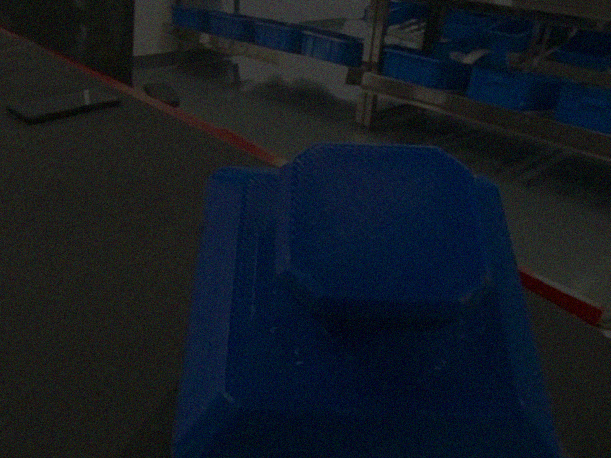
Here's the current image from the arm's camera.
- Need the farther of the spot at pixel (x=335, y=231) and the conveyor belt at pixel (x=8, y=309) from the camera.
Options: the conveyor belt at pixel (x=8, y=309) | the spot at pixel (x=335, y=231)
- the conveyor belt at pixel (x=8, y=309)
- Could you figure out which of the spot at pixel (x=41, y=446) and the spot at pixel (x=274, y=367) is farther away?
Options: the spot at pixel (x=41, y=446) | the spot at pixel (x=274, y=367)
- the spot at pixel (x=41, y=446)
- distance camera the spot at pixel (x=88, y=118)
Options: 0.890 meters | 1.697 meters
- 0.890 meters
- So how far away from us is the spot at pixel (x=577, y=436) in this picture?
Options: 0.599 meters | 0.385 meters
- 0.385 meters
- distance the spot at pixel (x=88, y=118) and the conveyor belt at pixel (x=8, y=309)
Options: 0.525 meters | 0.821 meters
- 0.525 meters
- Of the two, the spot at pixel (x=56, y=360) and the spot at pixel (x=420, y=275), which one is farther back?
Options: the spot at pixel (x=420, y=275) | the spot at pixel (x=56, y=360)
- the spot at pixel (x=56, y=360)
